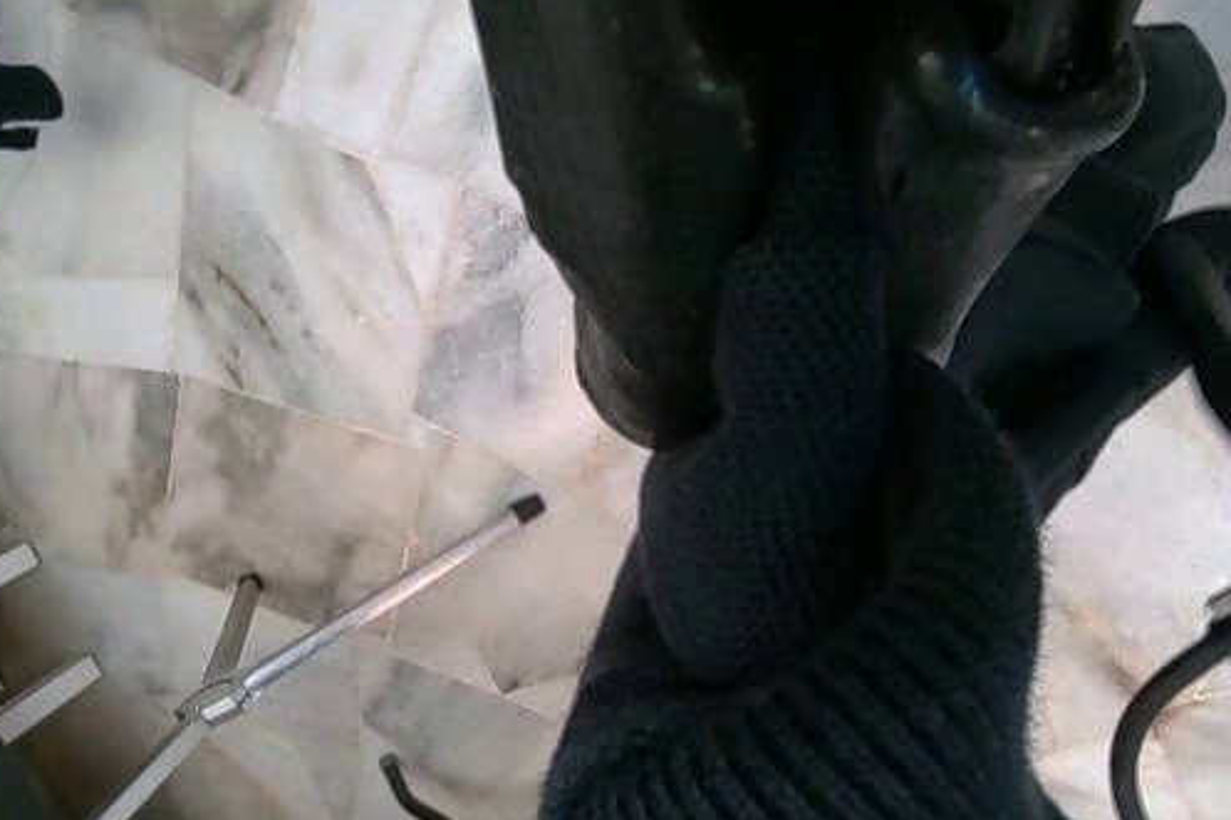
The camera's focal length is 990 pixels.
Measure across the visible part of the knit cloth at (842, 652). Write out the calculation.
True span ~ 3.2 cm
Opposite edges: (562, 741), (1039, 590)
Apparent span = sqrt((1039 - 562)**2 + (741 - 590)**2) = 500 px
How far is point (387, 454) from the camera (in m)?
1.086
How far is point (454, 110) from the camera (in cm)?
89.9
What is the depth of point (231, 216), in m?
1.017
